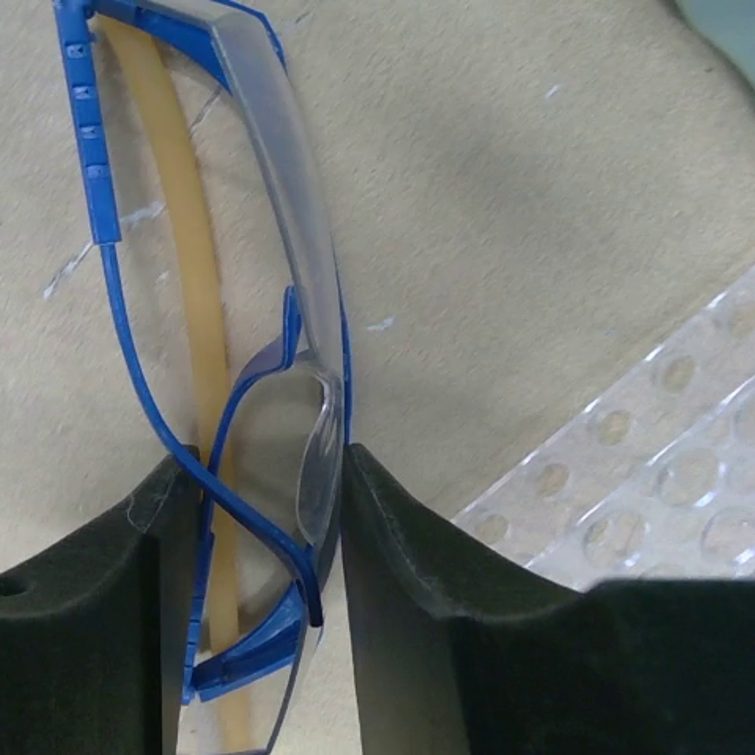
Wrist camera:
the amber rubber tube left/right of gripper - left
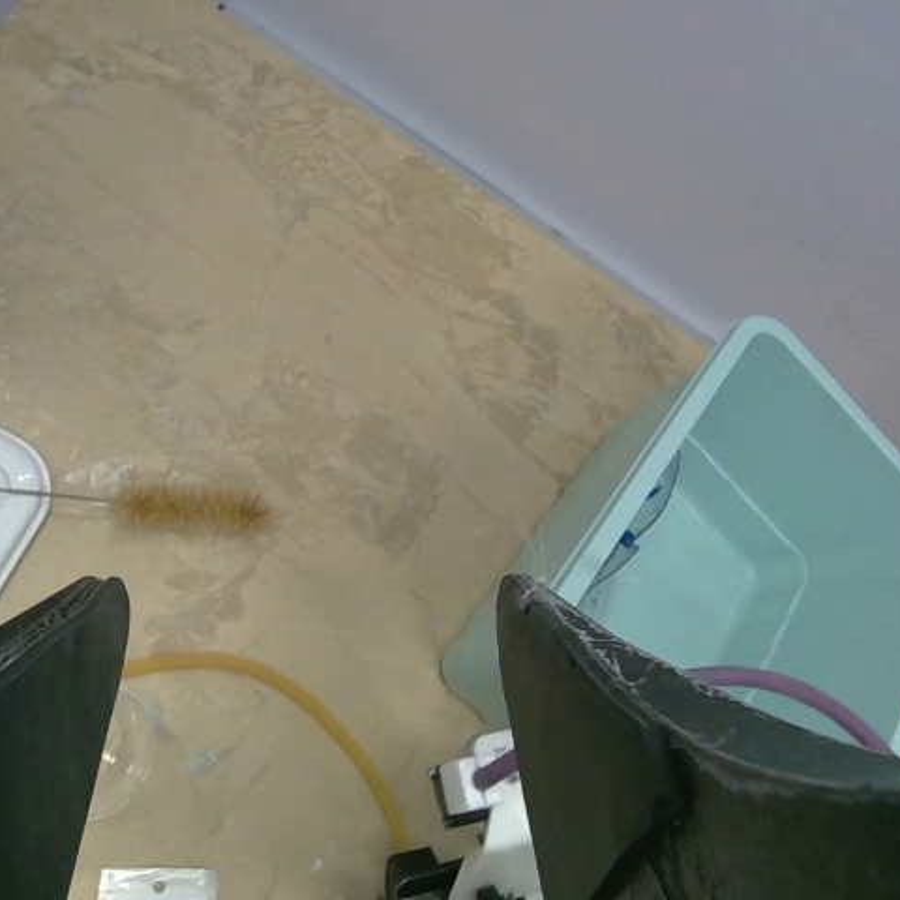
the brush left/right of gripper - left
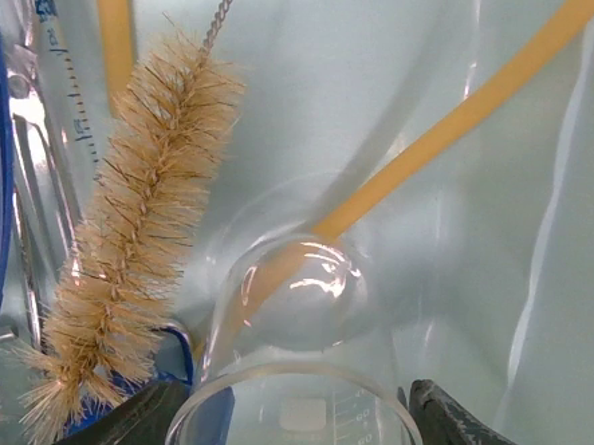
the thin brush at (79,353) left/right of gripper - left
